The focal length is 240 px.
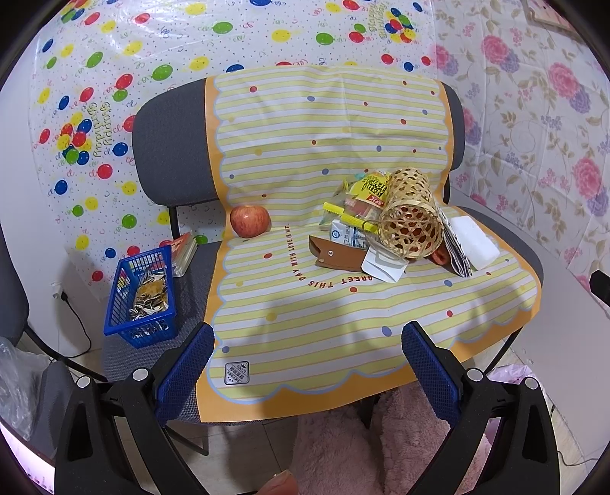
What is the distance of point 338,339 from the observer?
0.832 ft

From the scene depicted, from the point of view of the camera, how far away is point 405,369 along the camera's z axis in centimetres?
23.5

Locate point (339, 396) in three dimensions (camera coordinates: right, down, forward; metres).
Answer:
(0.034, 0.143, 0.214)

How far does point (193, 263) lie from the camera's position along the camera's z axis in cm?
40.9

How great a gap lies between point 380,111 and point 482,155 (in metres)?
0.456

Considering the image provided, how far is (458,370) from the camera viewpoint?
65 mm

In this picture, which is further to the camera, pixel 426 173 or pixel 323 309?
pixel 426 173

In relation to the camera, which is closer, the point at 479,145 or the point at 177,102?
the point at 177,102

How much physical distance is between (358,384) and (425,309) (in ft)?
0.433

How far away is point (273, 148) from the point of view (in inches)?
16.47

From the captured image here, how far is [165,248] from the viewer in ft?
1.136

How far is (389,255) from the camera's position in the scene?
32.0 cm

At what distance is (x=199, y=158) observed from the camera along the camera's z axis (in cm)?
40.6

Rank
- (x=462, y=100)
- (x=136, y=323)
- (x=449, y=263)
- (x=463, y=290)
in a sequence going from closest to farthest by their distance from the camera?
1. (x=136, y=323)
2. (x=463, y=290)
3. (x=449, y=263)
4. (x=462, y=100)

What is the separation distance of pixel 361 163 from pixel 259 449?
787mm

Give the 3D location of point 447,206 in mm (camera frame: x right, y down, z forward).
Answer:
(370, -139, 527)

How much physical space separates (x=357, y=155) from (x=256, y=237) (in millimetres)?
273

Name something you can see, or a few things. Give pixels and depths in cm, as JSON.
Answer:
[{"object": "tipped woven bamboo basket", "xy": [410, 221], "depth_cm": 27.8}, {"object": "red apple", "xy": [250, 221], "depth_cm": 44.6}, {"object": "small carton", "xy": [349, 234], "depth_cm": 37.8}, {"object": "brown leather pouch", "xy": [336, 257], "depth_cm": 34.7}, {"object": "blue basket", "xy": [143, 293], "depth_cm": 30.3}, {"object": "striped yellow cloth", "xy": [305, 312], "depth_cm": 29.1}]
